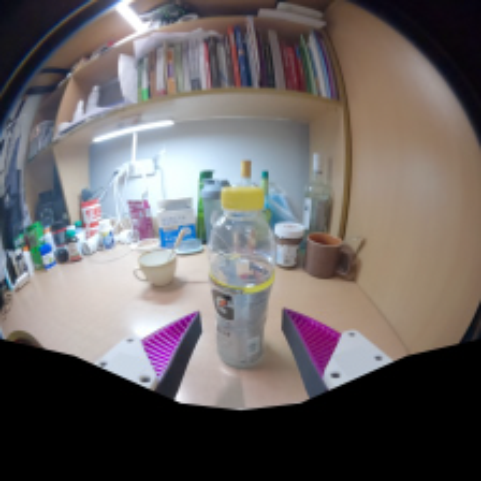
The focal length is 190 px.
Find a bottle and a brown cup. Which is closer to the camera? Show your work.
Bottle: pixel (241, 250), depth ≈ 16.4 cm
Brown cup: pixel (327, 256), depth ≈ 43.1 cm
Comparison: 16.4 < 43.1
Closer to the camera: bottle
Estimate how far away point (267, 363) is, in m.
0.229
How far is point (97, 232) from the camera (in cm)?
63.1
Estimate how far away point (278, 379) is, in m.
0.202
